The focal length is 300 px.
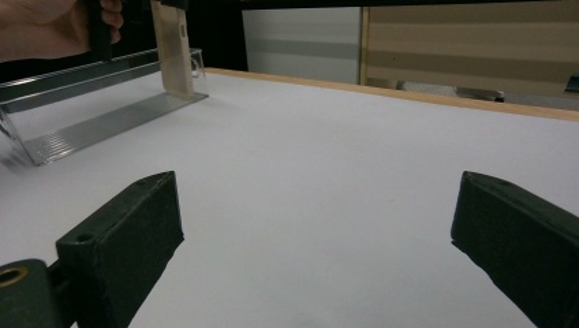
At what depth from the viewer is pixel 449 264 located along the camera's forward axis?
18.0 cm

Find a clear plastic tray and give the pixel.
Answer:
(103,116)

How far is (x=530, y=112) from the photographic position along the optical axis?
1.265 feet

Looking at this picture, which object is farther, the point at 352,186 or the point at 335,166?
the point at 335,166

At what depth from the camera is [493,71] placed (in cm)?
121.8

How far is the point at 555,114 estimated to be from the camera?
38.0 centimetres

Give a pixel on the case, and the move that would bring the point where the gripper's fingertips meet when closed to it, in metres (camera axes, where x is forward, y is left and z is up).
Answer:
(172,47), offset (0.324, 0.180, 0.182)

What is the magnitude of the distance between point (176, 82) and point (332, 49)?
1.253 metres

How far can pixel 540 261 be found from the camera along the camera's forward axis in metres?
0.068

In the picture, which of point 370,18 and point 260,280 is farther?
point 370,18

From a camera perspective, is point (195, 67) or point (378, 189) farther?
point (195, 67)

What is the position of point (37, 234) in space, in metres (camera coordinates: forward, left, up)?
(0.231, 0.197, -0.055)

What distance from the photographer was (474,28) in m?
1.178

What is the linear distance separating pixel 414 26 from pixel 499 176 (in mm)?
1276

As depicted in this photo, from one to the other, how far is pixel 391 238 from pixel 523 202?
0.441ft

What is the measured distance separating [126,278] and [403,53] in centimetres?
154.0

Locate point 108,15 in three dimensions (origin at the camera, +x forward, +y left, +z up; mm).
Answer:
(373, 228, 189)

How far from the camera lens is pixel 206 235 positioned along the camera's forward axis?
217 mm

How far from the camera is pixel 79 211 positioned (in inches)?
9.95
